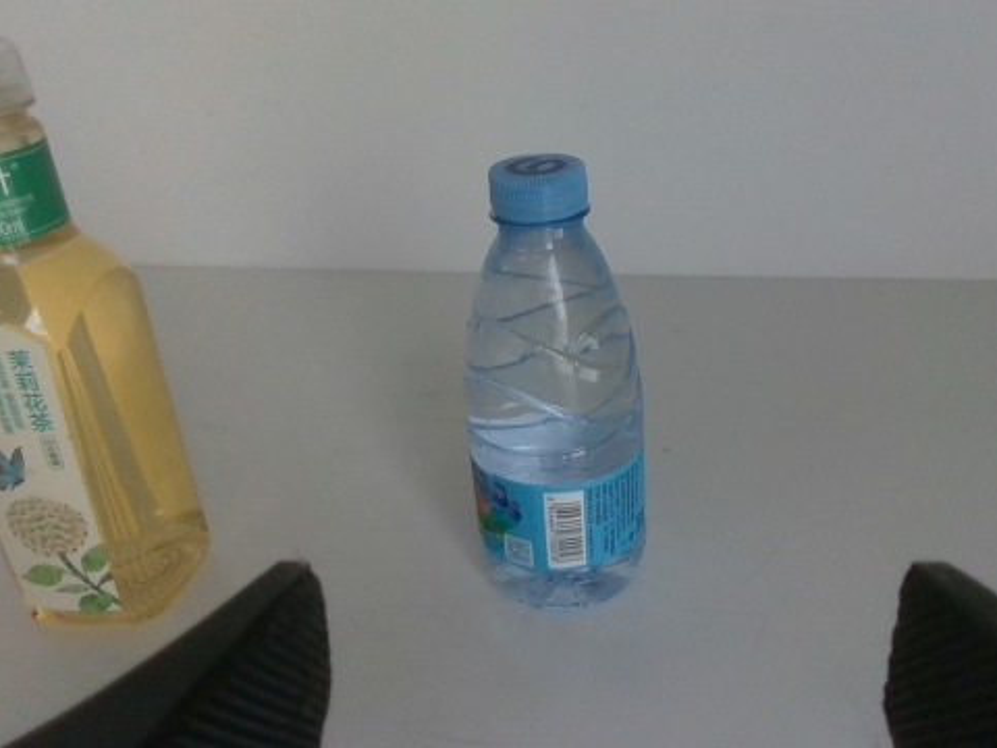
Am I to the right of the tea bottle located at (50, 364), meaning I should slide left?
Yes.

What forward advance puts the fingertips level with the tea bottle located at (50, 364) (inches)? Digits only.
7.1

